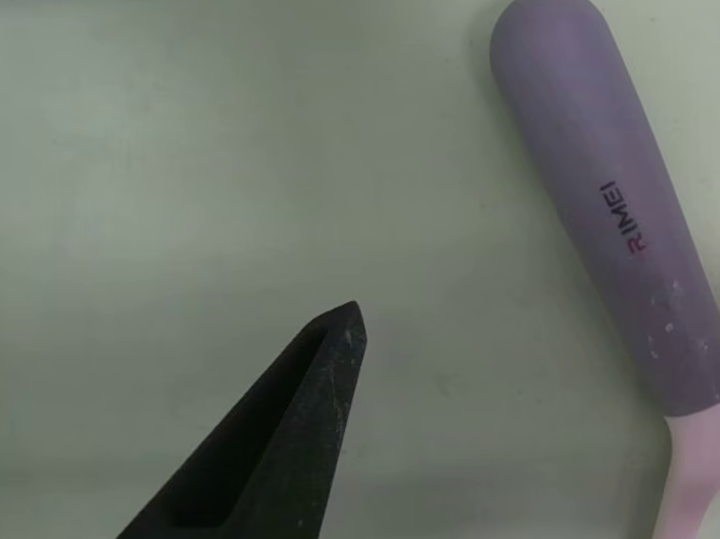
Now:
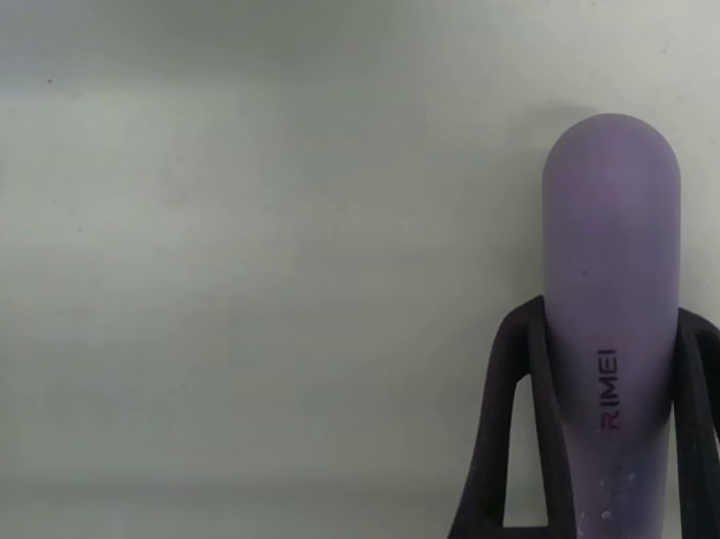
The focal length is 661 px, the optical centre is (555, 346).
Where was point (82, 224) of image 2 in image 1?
[52, 135]
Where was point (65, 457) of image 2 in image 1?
[56, 362]
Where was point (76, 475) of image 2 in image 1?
[67, 378]
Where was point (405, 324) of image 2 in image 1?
[367, 215]
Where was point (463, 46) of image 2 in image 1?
out of view
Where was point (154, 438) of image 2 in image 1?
[138, 339]
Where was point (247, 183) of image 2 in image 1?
[207, 87]
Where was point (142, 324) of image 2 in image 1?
[118, 229]
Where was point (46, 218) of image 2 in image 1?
[18, 132]
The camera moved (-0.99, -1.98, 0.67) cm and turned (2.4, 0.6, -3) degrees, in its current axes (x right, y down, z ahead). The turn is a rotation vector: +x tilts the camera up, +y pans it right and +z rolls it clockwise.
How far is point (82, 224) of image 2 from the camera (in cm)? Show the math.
Same point in image 1: (52, 135)
Lens distortion: too large to triangulate
Estimated depth ≈ 13.4 cm
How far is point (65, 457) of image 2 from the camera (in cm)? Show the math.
Same point in image 1: (56, 362)
Lens distortion: too large to triangulate
Estimated depth ≈ 13.8 cm
